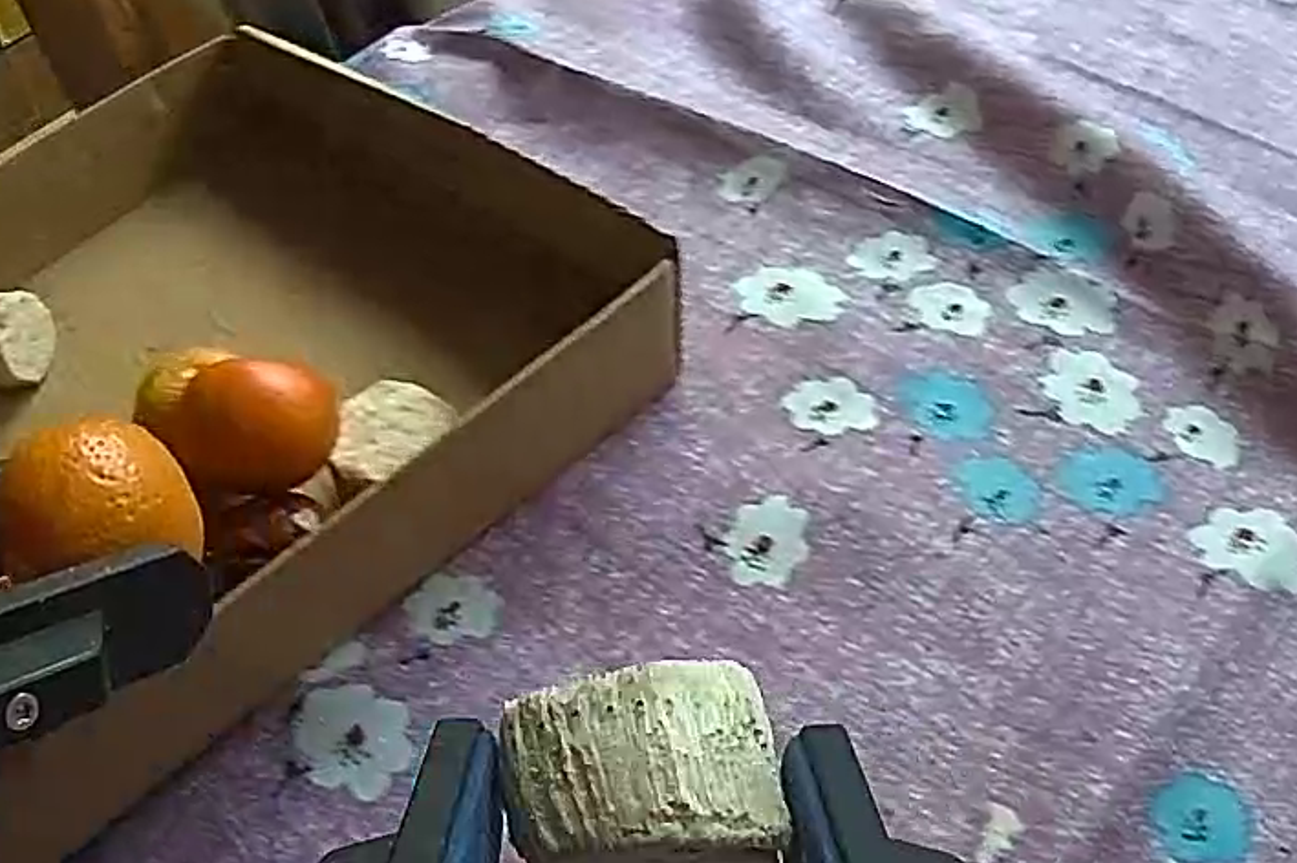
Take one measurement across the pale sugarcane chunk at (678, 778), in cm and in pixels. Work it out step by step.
True size ≈ 2.8 cm
Opposite edges: (507, 810), (777, 761)
Apparent size = √((777 - 507)² + (810 - 761)²) = 274 px
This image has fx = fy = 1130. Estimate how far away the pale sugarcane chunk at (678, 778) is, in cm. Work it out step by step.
Depth = focal length × true size / apparent size = 1130 × 2.8 / 274 = 11.5 cm
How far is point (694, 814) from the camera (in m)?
0.11
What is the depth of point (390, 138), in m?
0.30
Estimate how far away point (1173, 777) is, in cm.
17.9
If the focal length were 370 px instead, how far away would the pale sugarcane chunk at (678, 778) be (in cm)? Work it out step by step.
Depth = focal length × true size / apparent size = 370 × 2.8 / 274 = 3.8 cm
